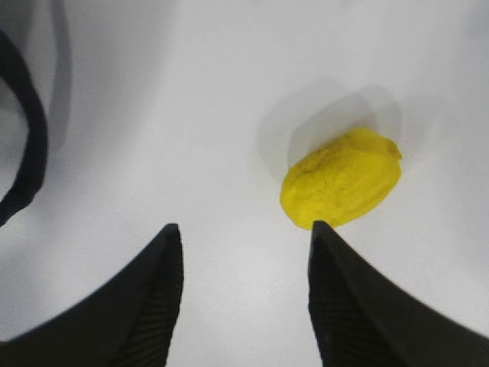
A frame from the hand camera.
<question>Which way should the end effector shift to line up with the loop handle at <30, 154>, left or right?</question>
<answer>left</answer>
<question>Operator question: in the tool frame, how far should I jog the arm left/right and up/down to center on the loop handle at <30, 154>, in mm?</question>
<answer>left: 151 millimeters, then down: 30 millimeters</answer>
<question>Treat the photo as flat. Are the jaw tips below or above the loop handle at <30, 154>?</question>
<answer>below</answer>
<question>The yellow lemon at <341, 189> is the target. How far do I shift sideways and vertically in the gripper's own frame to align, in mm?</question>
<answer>right: 55 millimeters, then down: 20 millimeters</answer>
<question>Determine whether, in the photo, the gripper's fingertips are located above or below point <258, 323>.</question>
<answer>above</answer>
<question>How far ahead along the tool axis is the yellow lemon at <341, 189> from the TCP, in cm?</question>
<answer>approx. 7.8 centimeters</answer>
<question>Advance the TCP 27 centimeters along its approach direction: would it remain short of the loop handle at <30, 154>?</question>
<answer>nope</answer>
